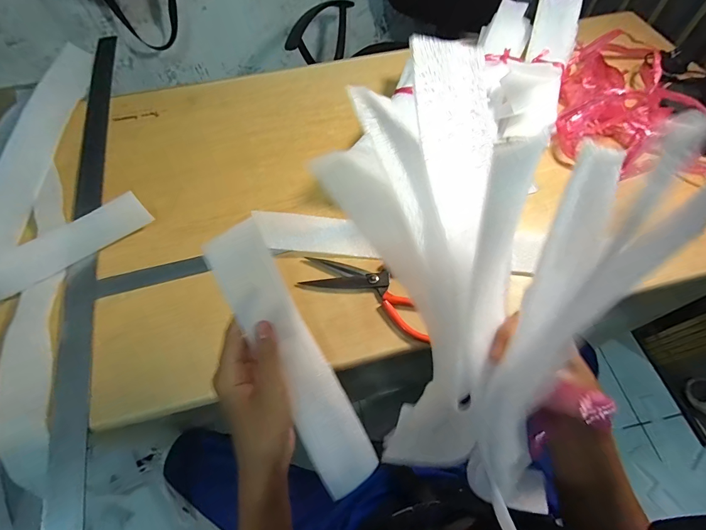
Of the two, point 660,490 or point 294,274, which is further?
point 660,490

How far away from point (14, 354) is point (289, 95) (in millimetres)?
552

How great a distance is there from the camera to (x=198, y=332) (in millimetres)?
443

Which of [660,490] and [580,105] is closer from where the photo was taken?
[580,105]

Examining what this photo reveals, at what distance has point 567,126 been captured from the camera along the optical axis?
1.864 feet

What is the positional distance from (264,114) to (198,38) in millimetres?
930

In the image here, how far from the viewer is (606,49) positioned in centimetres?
64.2

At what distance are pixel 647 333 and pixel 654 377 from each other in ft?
0.469

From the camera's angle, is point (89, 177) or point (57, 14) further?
point (57, 14)

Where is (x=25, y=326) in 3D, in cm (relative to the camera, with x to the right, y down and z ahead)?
(-38.2, 7.1, 41.1)

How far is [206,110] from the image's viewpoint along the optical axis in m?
0.631

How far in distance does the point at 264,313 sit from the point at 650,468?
1251mm

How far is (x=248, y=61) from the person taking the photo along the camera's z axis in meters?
1.377

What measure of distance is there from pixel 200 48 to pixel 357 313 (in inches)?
52.64

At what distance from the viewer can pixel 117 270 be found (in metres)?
0.472

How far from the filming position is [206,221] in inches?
20.46

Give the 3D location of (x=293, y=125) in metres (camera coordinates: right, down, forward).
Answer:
(-0.103, -0.240, 0.605)

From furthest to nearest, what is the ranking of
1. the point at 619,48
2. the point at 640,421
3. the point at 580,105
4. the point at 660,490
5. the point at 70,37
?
the point at 70,37
the point at 640,421
the point at 660,490
the point at 619,48
the point at 580,105

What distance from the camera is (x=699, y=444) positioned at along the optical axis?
40.36 inches

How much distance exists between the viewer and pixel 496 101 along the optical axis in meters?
0.547

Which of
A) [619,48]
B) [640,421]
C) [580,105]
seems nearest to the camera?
[580,105]

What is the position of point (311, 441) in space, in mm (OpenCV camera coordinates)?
(-40, 173, 344)

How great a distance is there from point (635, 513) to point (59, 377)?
1.994 ft
